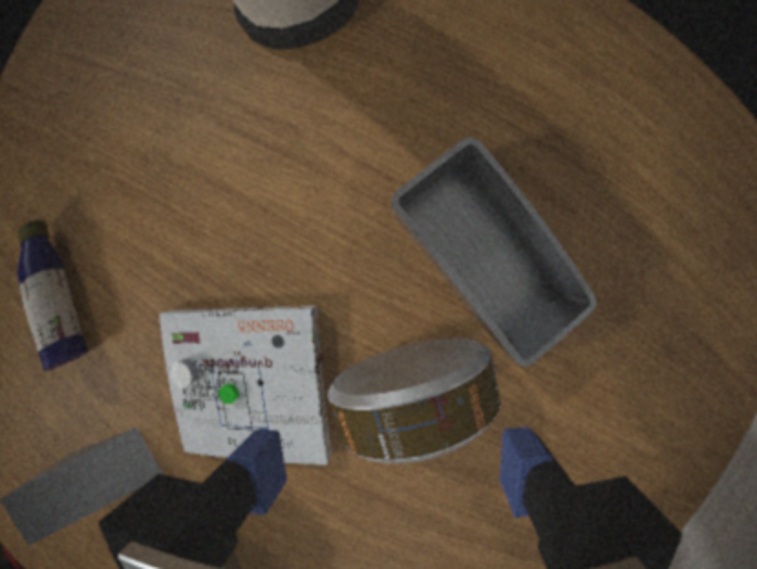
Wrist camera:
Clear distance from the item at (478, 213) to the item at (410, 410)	0.7 cm
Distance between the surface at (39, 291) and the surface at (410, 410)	29.2 cm
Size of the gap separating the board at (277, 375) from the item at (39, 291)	9.0 cm
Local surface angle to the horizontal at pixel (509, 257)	0°
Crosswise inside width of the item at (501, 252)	4.8 cm
